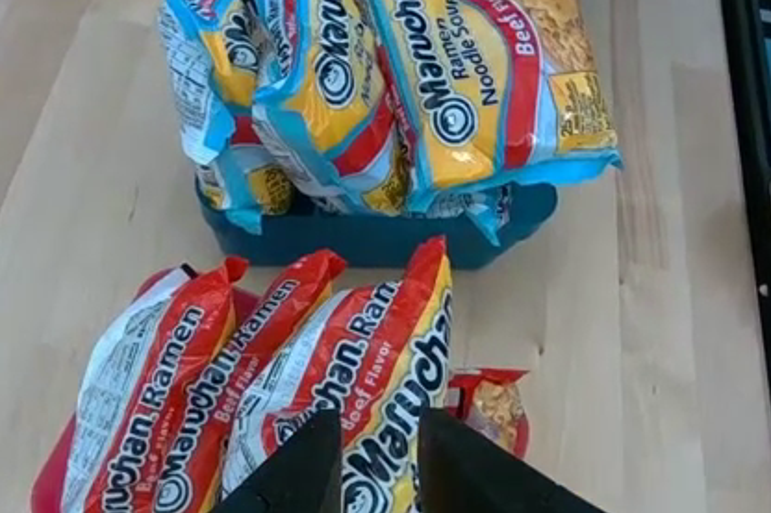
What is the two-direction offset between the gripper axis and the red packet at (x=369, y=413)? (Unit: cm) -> 0.5 to the right and 3.3 down
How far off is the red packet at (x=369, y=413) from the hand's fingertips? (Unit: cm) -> 7.7
